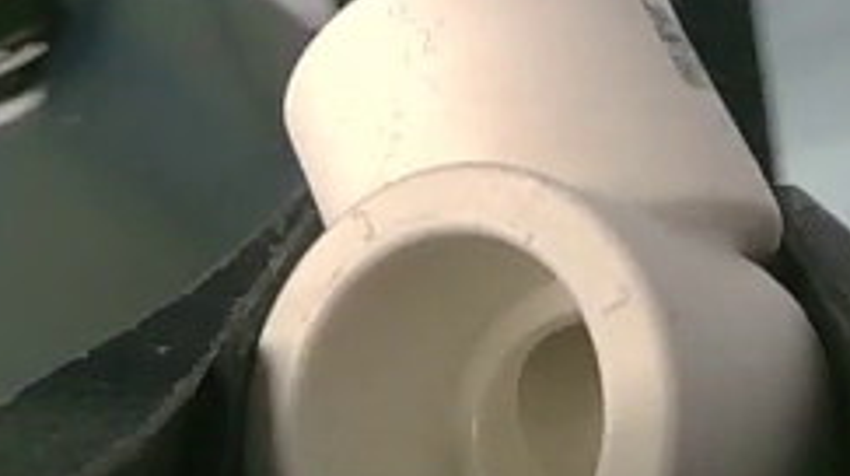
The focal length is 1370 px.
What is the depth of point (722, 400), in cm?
9.2
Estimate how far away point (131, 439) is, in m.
0.08
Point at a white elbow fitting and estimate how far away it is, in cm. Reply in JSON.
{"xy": [543, 400], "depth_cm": 10.6}
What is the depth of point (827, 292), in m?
0.11
